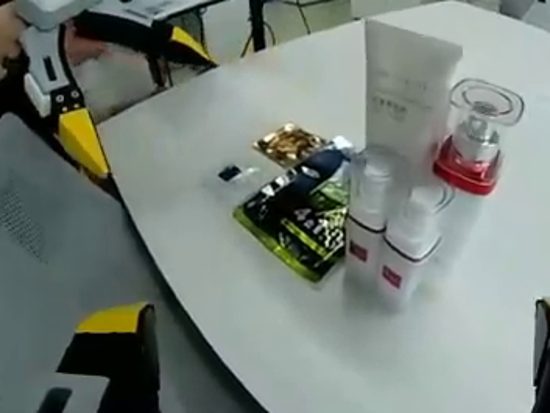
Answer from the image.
Q1. Which is the closer of the two, the point at (539, 102) or the point at (303, 267)?
A1. The point at (303, 267)

Q2. Verify: the point at (201, 257) has smaller depth from the camera than the point at (455, 145). True or false?
A2. False

Q3. What's the 3D distance the point at (303, 267) to the point at (246, 256) in cm?
A3. 5.1 cm

